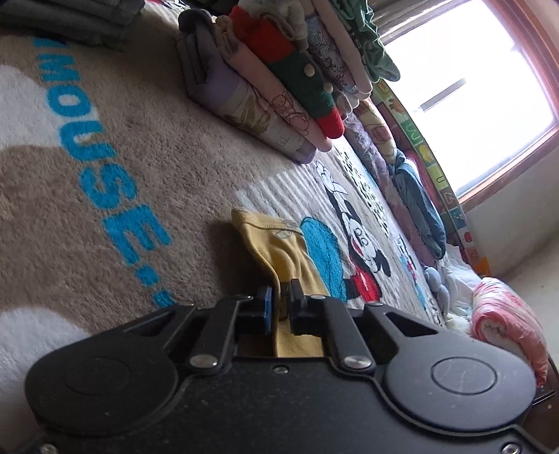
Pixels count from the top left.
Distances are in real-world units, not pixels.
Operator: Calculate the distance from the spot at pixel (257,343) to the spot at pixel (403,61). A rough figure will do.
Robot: approx. 196 cm
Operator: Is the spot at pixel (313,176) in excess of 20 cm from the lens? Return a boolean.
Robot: true
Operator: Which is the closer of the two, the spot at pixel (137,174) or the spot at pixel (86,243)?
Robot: the spot at pixel (86,243)
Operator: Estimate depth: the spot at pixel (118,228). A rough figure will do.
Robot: approx. 10 cm
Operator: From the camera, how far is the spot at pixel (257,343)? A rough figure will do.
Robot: approx. 13 cm
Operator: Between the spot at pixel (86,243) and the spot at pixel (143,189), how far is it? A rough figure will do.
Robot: approx. 5 cm
